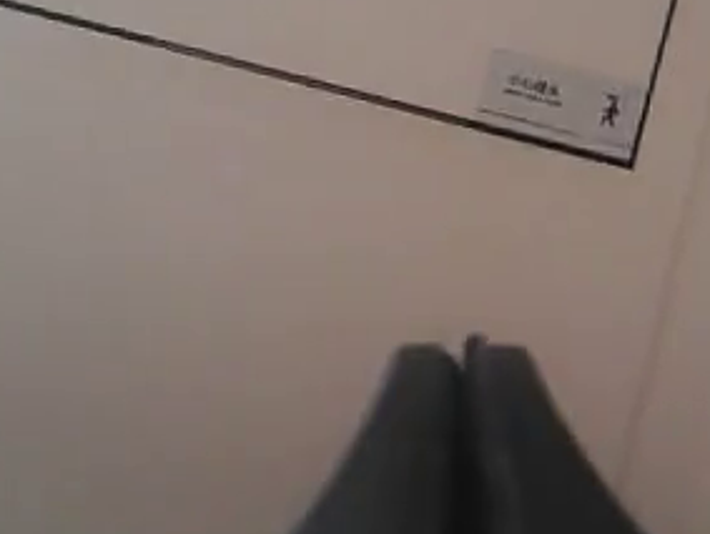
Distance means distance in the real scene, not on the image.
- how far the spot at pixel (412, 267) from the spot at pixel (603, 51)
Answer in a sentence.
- The segment joining the spot at pixel (412, 267) and the spot at pixel (603, 51) has a length of 7.9 inches.
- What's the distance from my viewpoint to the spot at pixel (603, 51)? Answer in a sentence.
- The z-distance from the camera to the spot at pixel (603, 51) is 33.0 inches.
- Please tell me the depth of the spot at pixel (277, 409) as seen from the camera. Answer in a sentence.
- In this image, the depth of the spot at pixel (277, 409) is roughly 34.7 inches.
